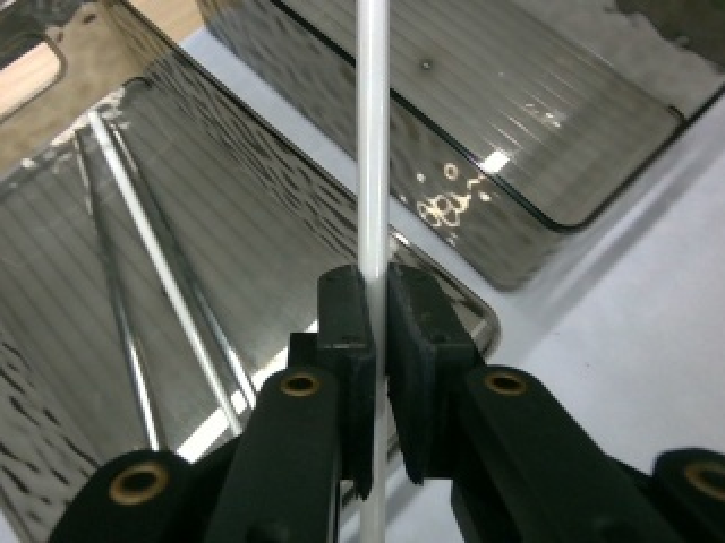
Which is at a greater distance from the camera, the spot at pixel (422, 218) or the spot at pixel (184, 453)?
The spot at pixel (422, 218).
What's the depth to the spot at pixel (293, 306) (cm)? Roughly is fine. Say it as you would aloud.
Twenty-four centimetres.
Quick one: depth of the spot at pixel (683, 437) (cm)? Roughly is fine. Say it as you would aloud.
Twenty-two centimetres.
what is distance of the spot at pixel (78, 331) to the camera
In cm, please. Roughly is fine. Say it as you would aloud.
Twenty-four centimetres.
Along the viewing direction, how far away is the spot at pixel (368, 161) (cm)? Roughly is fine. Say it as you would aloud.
Nine centimetres.
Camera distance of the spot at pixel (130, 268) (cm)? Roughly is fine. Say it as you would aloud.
Twenty-five centimetres.
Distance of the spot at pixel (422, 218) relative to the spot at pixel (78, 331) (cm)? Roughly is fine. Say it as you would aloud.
Eighteen centimetres.
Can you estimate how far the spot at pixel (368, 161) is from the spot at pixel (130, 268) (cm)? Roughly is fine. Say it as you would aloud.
Twenty centimetres.
